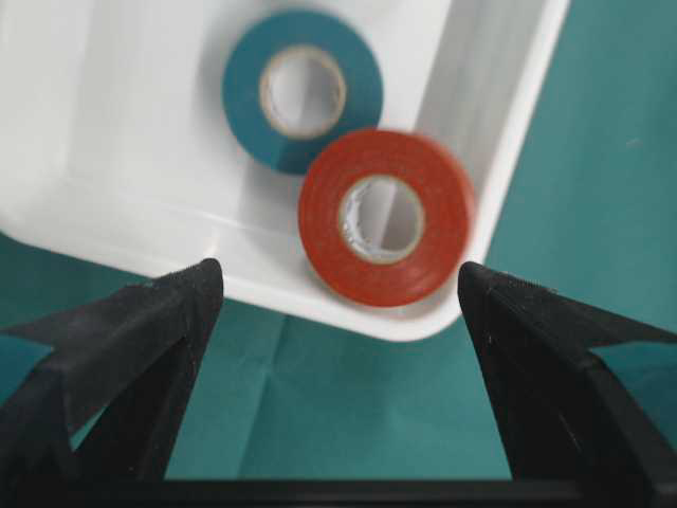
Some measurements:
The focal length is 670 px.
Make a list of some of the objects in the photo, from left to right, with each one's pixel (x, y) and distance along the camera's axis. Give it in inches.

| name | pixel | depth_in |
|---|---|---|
| white plastic tray | [117, 148] | 12.5 |
| blue electrical tape roll | [325, 36] | 11.3 |
| red electrical tape roll | [444, 192] | 10.5 |

